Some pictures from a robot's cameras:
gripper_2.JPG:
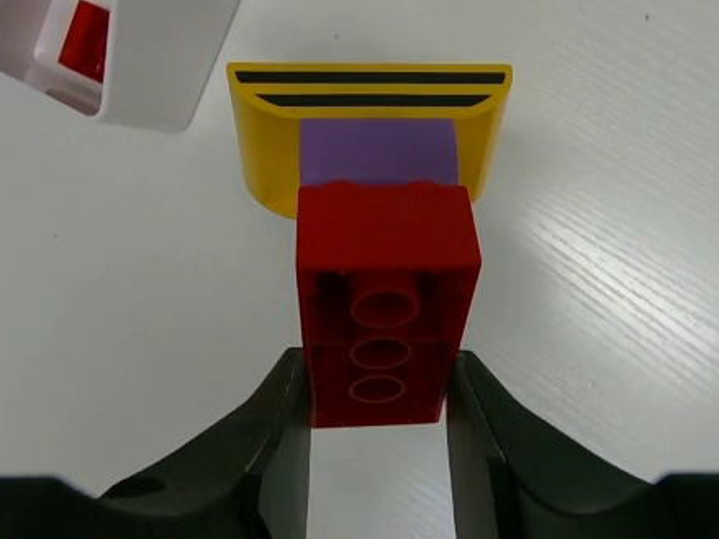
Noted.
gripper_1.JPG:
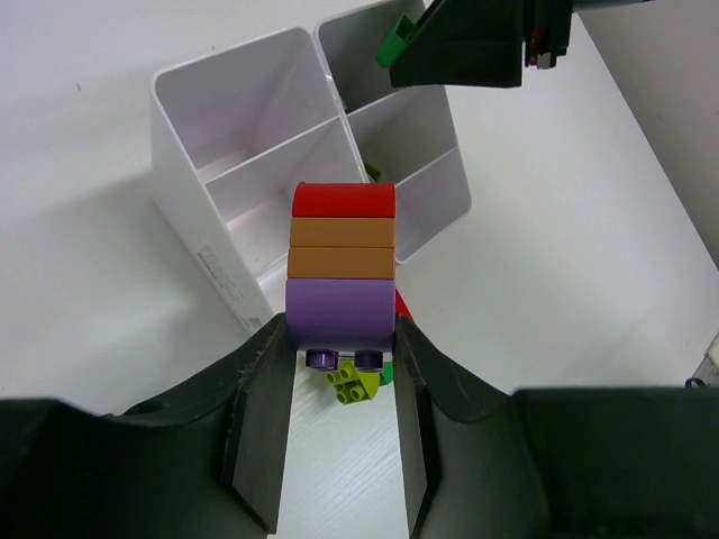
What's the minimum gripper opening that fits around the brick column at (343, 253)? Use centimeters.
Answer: 3.1 cm
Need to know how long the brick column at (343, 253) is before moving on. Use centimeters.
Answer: 5.1 cm
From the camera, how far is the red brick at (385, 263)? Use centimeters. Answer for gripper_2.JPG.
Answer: 10.6 cm
